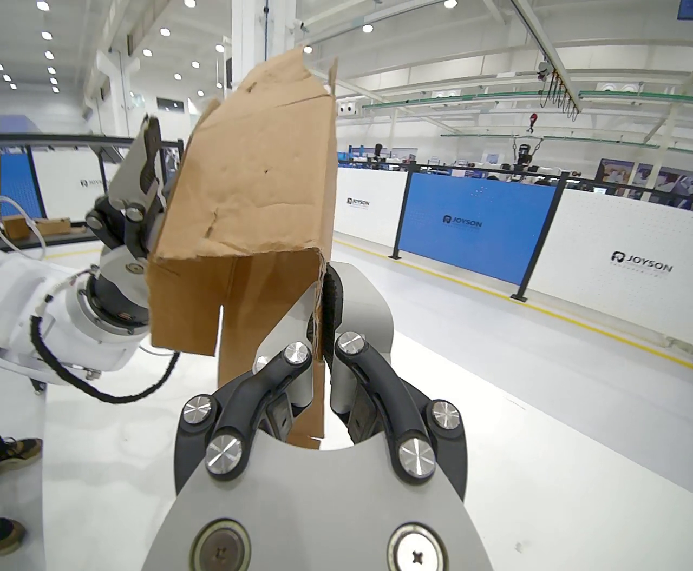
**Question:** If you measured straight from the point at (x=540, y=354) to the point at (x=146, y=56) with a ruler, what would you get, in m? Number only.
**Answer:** 6.76

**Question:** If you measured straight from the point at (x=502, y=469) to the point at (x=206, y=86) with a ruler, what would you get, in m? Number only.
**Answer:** 6.34

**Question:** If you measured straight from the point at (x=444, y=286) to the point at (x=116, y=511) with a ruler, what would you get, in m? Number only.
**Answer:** 2.79

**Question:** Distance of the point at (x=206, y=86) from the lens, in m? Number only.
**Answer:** 4.72

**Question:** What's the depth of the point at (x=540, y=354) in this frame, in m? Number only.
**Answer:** 1.68

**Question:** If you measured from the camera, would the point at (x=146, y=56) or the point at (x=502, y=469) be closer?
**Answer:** point at (x=502, y=469)

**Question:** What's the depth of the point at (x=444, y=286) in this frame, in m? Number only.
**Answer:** 2.66

